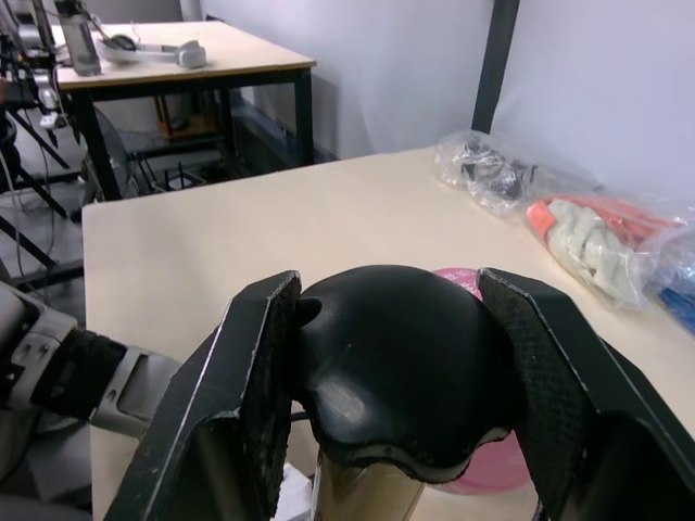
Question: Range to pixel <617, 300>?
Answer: Approx. 53.1 centimetres.

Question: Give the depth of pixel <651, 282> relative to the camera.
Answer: Approx. 52.4 centimetres.

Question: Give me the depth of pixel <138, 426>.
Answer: Approx. 30.7 centimetres.

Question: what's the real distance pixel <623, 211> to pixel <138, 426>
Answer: Approx. 69.7 centimetres.

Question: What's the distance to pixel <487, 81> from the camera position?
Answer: Approx. 103.3 centimetres.

